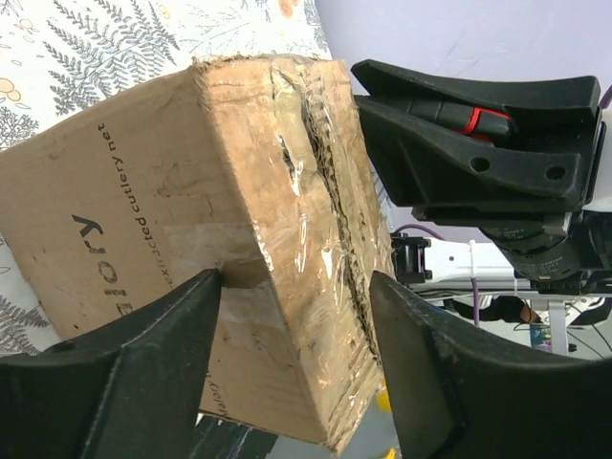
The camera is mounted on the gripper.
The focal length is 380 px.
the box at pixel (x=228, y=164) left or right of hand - Left
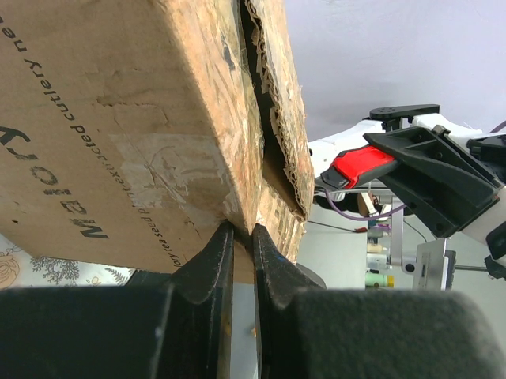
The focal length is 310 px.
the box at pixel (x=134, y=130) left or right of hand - Left
